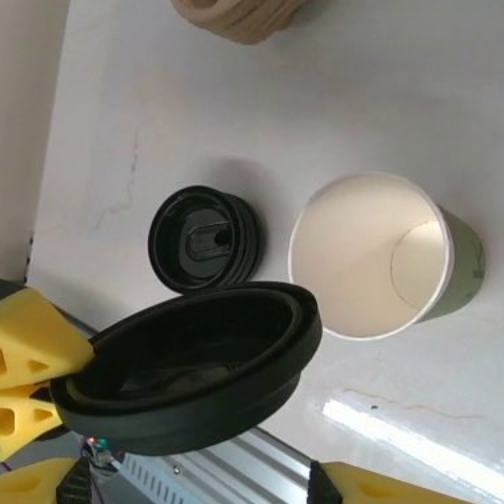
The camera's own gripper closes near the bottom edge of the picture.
Work out how far left or right the cup at (388, 263) is from the claw.

13.2 centimetres right

Is the gripper going to be short of the cup at (388, 263) even after moving 46 centimetres in the direction it points? True or false?

false

